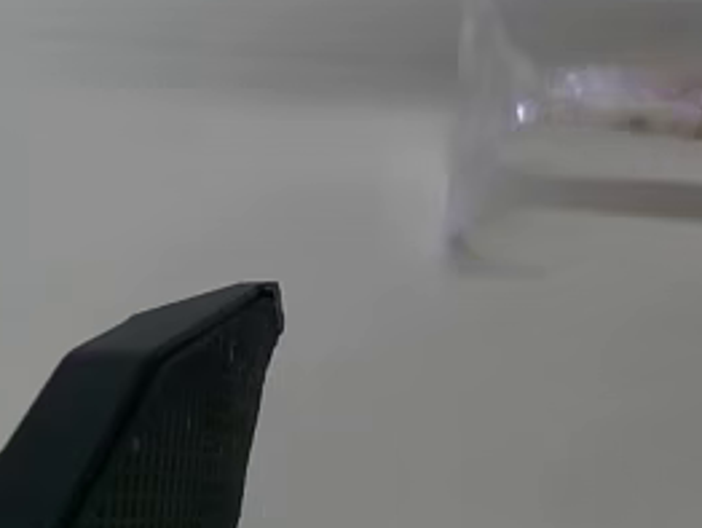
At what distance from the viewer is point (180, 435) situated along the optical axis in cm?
8.2

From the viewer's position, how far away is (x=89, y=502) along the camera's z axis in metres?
0.068

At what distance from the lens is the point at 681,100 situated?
276mm

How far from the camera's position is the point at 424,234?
25.7 centimetres

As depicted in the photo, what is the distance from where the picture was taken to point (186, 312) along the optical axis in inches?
3.62

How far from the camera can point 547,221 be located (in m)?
0.258

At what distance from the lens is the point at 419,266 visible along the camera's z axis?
24.9cm

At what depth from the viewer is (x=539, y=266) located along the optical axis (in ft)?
0.810

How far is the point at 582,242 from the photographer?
253mm
